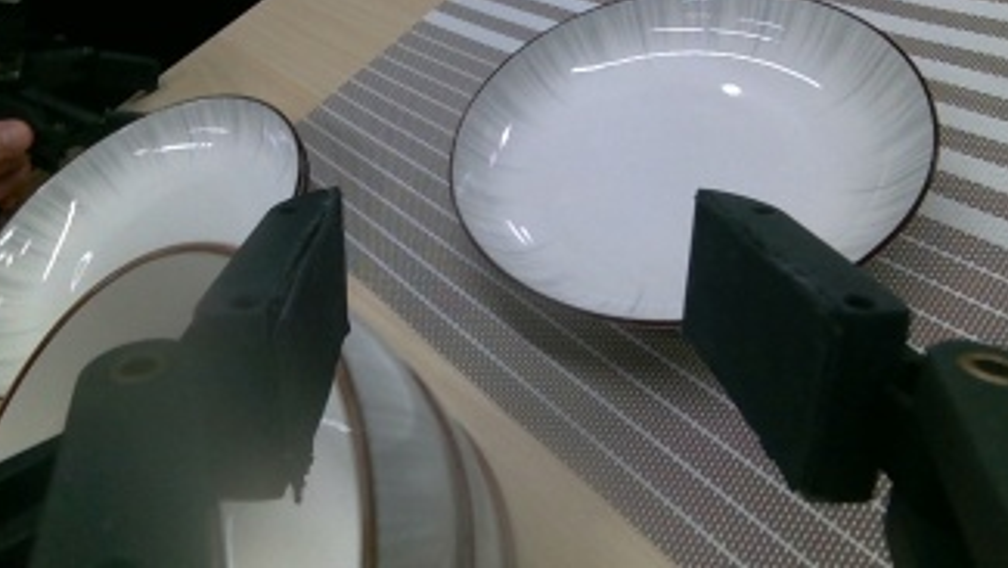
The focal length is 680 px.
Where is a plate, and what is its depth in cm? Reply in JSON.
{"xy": [727, 88], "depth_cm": 30.6}
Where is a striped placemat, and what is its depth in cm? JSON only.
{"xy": [1000, 265], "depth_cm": 22.2}
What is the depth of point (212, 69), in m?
0.48
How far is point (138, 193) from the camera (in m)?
0.38
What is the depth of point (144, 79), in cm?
48.0
